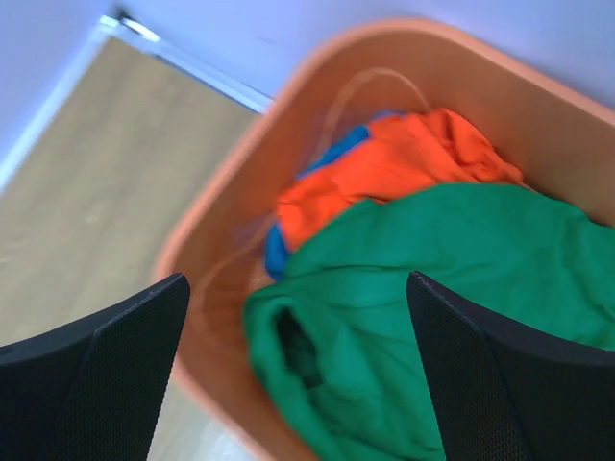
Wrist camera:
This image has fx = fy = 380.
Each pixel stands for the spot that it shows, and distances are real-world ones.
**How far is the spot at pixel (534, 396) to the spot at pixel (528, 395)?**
~2 mm

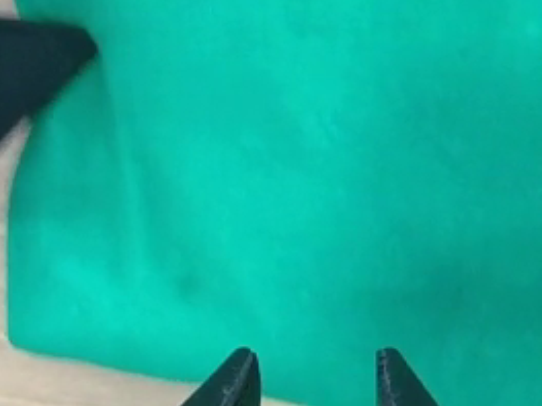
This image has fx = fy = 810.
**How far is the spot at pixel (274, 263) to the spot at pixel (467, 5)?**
~99 mm

